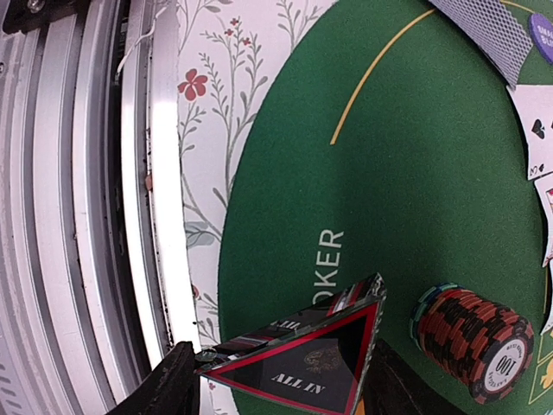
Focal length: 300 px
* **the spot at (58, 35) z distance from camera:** 11.8 cm
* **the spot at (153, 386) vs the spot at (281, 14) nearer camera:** the spot at (153, 386)
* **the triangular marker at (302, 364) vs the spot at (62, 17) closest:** the triangular marker at (302, 364)
